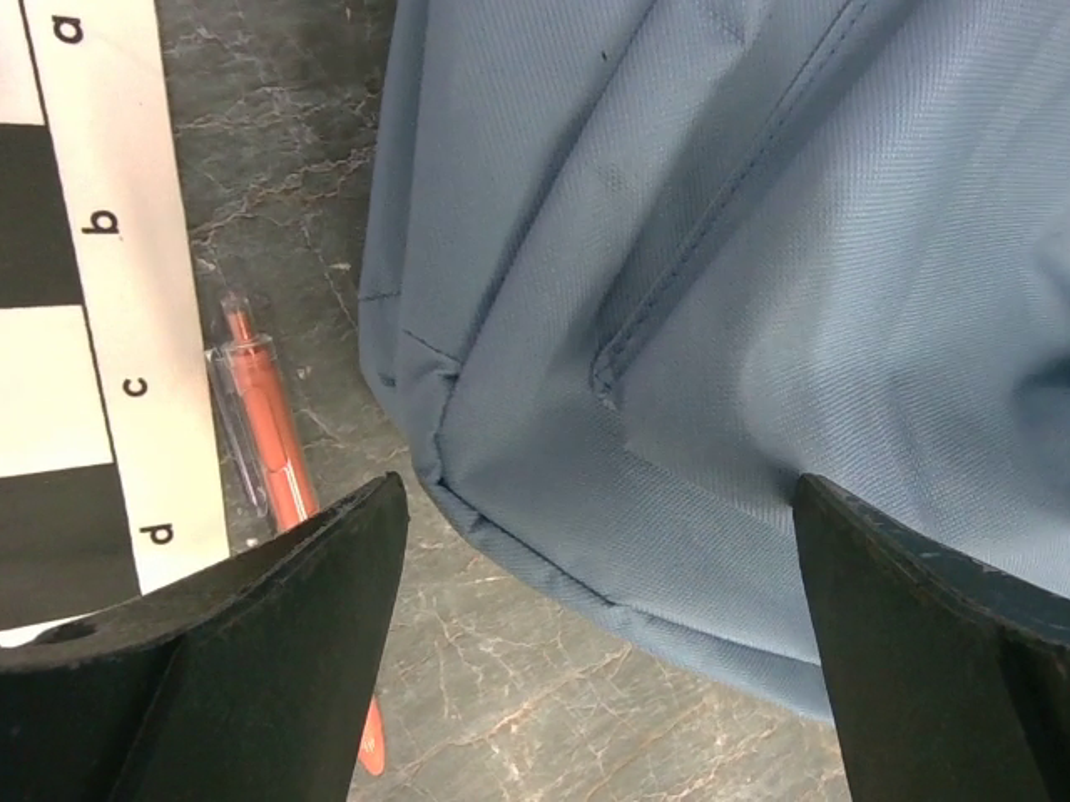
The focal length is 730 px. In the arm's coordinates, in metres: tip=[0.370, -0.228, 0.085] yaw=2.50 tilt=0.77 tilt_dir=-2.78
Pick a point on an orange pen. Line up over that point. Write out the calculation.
Orange pen: pixel (246, 351)
Spot straight below the gripper: (601, 493)
Offset right in the picture: about -0.062 m
Offset up in the picture: about 0.024 m
Picture right, in the arm's axes = (cos(yaw), sin(yaw)) = (cos(2.50), sin(2.50)) = (-0.801, 0.598)
Picture up, in the arm's axes = (-sin(yaw), cos(yaw)) = (-0.598, -0.801)
Move = offset right * picture right + offset up * picture up = -0.062 * (-0.801, 0.598) + 0.024 * (-0.598, -0.801) = (0.035, -0.056) m
Goal = tip + move = (0.370, -0.228) + (0.035, -0.056) = (0.405, -0.284) m
Distance to move = sqrt(0.035^2 + (-0.056)^2) = 0.066 m
Lined up to begin with (within 0.02 m)? 0.066 >= 0.02, so no
